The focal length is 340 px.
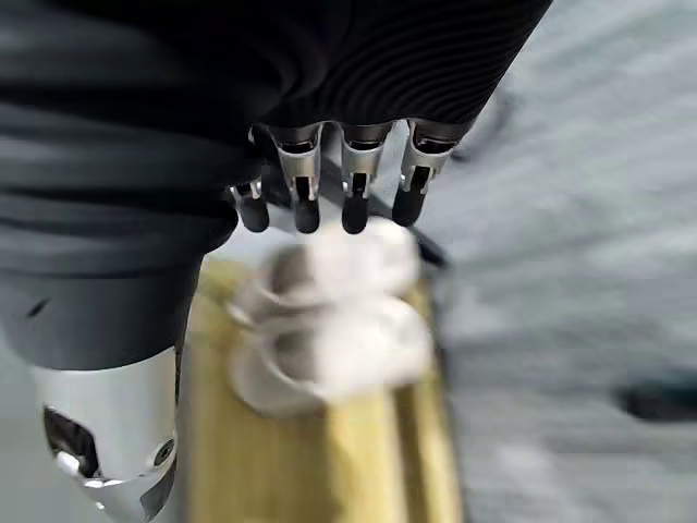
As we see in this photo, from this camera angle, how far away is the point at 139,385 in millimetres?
70

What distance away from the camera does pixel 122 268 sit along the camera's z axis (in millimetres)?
58

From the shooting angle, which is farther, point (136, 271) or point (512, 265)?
point (512, 265)

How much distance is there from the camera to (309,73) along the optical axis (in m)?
0.064

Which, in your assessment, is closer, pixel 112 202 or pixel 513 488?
pixel 112 202

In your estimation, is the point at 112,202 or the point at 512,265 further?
the point at 512,265

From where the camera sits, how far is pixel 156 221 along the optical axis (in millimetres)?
57

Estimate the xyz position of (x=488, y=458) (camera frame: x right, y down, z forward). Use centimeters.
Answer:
(25.7, 29.6, 56.7)

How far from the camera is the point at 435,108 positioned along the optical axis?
0.282 ft

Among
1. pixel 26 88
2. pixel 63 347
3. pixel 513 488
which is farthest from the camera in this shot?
pixel 513 488

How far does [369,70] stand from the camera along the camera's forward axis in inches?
2.79

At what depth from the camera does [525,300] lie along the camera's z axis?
23.20 inches

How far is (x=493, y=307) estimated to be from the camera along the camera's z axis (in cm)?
61.5

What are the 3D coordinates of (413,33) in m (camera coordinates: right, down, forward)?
(0.015, -0.045, 0.063)

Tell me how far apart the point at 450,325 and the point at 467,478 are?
25.9 cm

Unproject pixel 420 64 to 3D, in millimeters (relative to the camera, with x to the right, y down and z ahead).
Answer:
(18, -44, 70)

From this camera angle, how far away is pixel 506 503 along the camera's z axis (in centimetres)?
54.4

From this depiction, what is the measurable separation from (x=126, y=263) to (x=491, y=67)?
0.270 feet

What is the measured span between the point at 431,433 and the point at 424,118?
554 mm

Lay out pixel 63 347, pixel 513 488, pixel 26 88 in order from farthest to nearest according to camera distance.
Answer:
pixel 513 488 > pixel 63 347 > pixel 26 88

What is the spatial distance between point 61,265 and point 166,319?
2.1 centimetres

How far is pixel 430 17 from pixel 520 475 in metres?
0.656

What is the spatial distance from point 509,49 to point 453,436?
0.651m
